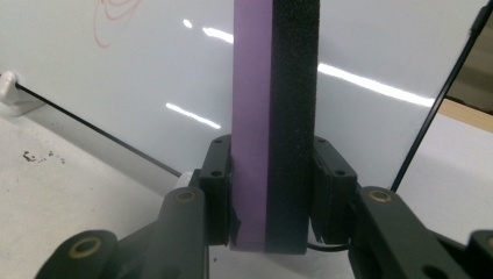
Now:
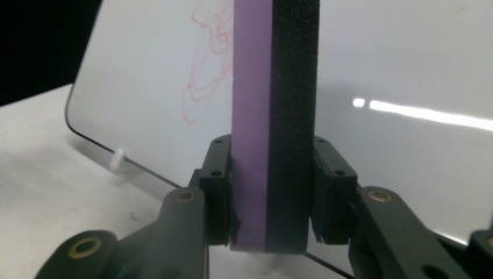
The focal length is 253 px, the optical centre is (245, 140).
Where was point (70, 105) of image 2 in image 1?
out of view
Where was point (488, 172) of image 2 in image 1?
[406, 125]
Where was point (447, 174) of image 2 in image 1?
[371, 125]
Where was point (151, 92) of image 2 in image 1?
[52, 0]
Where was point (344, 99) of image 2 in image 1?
hidden
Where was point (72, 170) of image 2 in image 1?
out of view
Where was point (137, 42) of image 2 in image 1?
out of view
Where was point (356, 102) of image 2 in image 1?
hidden
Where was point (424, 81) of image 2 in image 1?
[368, 25]
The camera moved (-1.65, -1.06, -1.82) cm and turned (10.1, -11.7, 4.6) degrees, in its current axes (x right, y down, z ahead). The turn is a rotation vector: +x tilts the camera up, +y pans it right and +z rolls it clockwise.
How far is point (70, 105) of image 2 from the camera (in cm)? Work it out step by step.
Match in image 1: out of view, so can't triangulate
Depth ≈ 29.9 cm
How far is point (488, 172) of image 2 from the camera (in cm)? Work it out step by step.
Match in image 1: (406, 125)
Lens distortion: small
Without the rotation = (406, 125) rotated by (-10.1, 11.7, -4.6) degrees = (491, 154)
Shift in y = 154 − 172 = -18 px
Pixels from centre = 154 − 140 = 14 px
Depth = (focal length × move down − pixels from centre × move ahead) / shift = (253 × (-1.06) − 14 × (-1.82)) / (-18) = (-268.18 − (-25.48)) / (-18) = -242.7 / (-18) = 13.5 cm
